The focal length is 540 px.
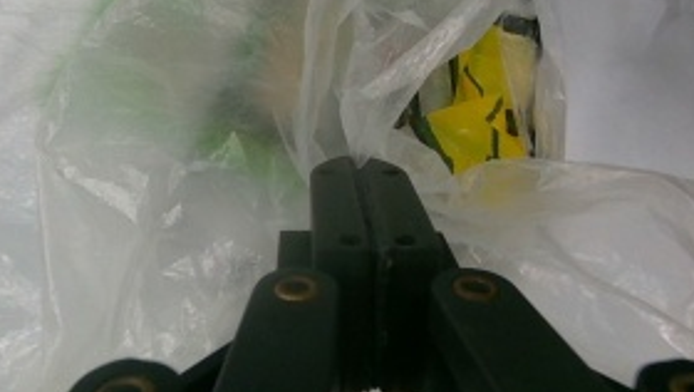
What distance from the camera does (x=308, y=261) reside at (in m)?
0.090

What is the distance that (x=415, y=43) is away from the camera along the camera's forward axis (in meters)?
0.160

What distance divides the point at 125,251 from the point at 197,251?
0.023m

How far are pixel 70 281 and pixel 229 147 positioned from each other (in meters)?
0.065

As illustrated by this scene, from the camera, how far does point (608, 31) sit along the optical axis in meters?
0.264

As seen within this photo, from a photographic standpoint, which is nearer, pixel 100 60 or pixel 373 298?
pixel 373 298

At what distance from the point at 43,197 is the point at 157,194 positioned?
0.124 ft

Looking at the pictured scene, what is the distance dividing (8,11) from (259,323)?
0.179m

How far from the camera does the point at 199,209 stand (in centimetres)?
17.2

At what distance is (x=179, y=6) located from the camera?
167 mm

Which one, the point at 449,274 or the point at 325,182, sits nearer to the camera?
the point at 449,274

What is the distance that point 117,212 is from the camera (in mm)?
168

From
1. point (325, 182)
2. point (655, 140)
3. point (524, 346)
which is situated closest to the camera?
point (524, 346)

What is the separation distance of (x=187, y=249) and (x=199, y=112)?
1.75 inches

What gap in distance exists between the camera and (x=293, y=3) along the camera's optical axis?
0.164 meters

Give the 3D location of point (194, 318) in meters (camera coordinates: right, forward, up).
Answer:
(-0.047, 0.162, -0.037)

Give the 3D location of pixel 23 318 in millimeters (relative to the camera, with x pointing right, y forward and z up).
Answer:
(-101, 162, -39)

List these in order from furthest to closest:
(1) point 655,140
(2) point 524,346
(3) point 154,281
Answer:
(1) point 655,140 → (3) point 154,281 → (2) point 524,346

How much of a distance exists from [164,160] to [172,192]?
1.1cm

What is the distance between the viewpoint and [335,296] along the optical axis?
7.1cm

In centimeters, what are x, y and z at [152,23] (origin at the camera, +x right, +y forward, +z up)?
(-6.4, 16.8, 5.6)

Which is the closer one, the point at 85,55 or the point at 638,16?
the point at 85,55

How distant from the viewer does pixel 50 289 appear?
16.3cm
